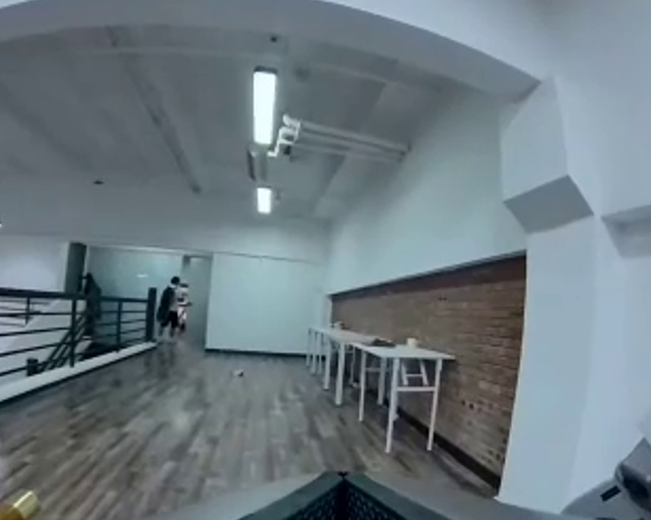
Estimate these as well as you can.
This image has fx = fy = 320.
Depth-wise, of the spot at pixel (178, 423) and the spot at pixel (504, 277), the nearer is the spot at pixel (504, 277).
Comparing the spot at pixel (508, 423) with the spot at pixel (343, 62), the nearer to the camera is the spot at pixel (508, 423).
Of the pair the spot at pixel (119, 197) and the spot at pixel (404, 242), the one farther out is the spot at pixel (119, 197).
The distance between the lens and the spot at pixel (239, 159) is 16.0 ft.
